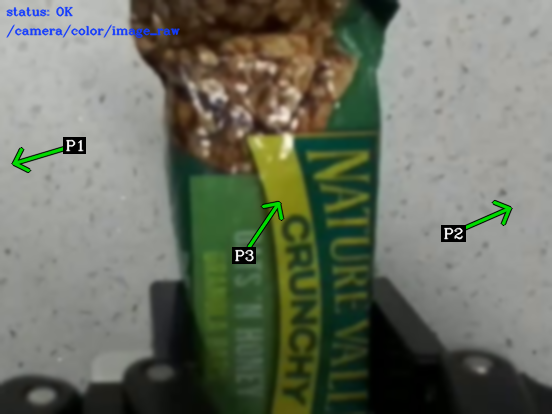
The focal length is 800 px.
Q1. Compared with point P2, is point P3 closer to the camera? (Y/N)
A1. Y

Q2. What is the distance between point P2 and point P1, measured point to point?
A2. about 6.0 in

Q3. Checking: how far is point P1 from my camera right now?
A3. about 9.8 in

